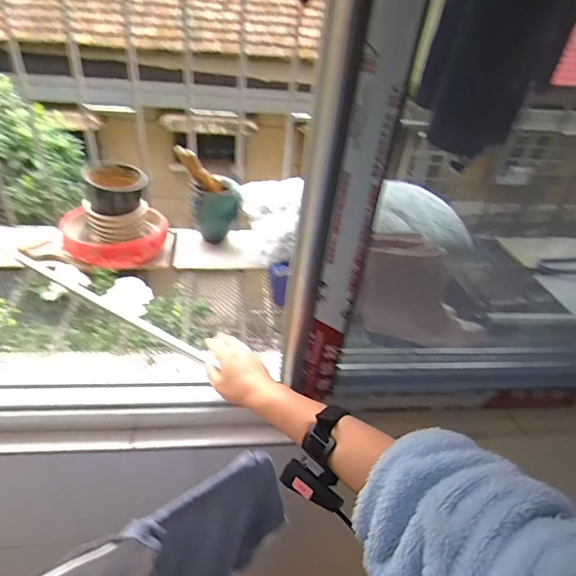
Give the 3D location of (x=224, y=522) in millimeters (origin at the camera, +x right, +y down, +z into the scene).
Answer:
(-50, 186, 336)

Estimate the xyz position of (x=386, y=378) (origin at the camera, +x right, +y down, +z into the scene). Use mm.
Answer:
(146, 135, 639)

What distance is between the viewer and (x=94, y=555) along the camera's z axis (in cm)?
24.0

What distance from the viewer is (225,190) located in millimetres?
978

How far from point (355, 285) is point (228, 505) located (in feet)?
0.858

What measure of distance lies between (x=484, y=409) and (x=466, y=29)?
0.927m

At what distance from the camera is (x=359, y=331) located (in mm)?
823

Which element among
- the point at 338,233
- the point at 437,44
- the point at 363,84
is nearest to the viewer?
the point at 363,84

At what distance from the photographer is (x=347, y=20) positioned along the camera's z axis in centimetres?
35.3

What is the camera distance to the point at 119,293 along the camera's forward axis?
0.848m

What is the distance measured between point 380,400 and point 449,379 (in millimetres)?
114

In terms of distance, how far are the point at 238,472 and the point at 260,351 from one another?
44.3 centimetres

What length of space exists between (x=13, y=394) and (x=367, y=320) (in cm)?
60.1

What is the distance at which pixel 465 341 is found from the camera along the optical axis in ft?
2.702

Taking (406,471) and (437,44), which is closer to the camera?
(406,471)

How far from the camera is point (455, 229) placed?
2.959ft

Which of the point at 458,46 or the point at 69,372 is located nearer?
the point at 69,372

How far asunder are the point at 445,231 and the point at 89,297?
0.721 m

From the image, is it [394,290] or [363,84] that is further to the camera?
[394,290]

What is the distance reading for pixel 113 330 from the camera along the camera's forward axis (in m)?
0.772

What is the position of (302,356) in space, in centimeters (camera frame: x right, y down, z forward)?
(1.9, 8.9, 55.7)

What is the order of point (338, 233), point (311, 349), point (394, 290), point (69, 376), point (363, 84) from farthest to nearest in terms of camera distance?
point (394, 290)
point (69, 376)
point (311, 349)
point (338, 233)
point (363, 84)

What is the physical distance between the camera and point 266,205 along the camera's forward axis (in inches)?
36.77
